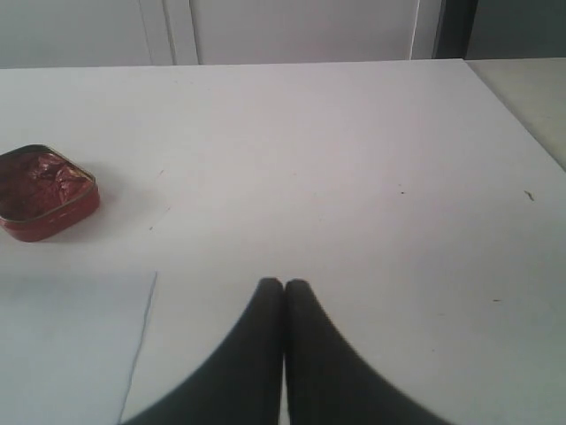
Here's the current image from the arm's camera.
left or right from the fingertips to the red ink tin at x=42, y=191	Left
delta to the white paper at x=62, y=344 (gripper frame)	Left by 0.146 meters; down by 0.126 meters; forward by 0.143 meters
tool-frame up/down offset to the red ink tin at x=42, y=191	Down by 0.069 meters
